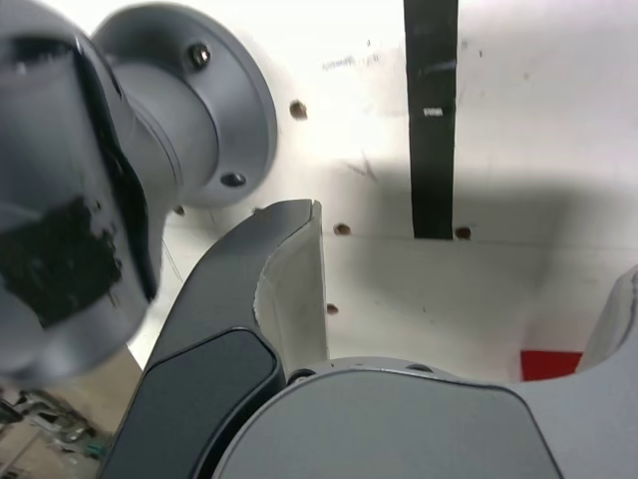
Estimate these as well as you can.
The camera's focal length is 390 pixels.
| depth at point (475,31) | 14.8 centimeters |
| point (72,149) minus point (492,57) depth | -4.1 centimeters |
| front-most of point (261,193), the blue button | no blue button visible |
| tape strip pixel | (431,109) |
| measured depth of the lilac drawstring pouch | not in this picture |
